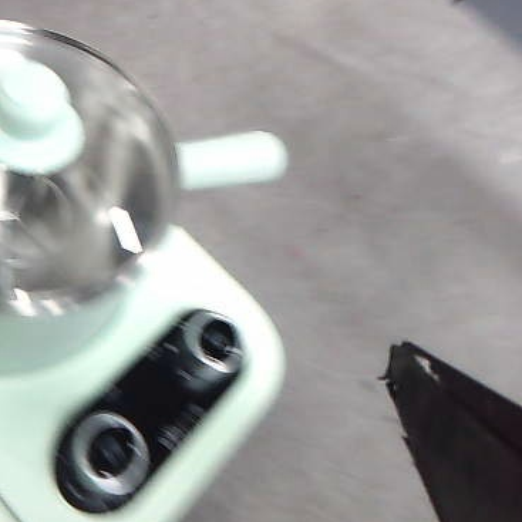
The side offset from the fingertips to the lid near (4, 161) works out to seven centimetres left.
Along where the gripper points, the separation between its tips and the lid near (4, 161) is sixteen centimetres.
